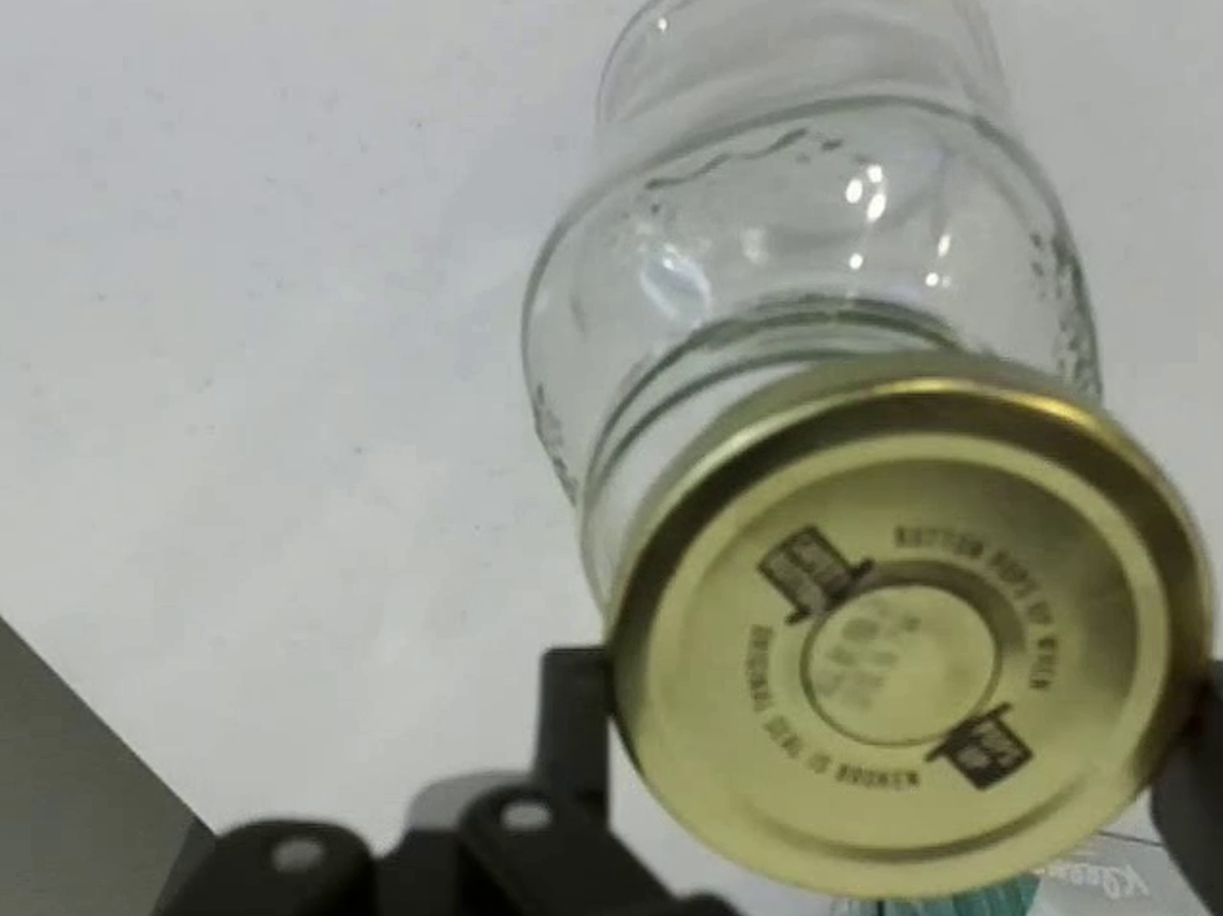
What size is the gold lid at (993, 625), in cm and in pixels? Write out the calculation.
Actual size ≈ 6.6 cm
Endpoints: (613, 625), (1212, 625)
Size in pixels = 1212 − 613 = 599 px
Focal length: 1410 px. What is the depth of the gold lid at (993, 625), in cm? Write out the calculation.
Distance from the camera = focal length × actual size ÷ size in pixels = 1410 × 6.6 ÷ 599 = 15.5 cm
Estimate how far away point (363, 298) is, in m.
0.353
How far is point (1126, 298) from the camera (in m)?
0.335
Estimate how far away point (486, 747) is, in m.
0.443
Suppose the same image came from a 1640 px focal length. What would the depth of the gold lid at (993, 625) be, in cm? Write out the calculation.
Distance from the camera = focal length × actual size ÷ size in pixels = 1640 × 6.6 ÷ 599 = 18.1 cm
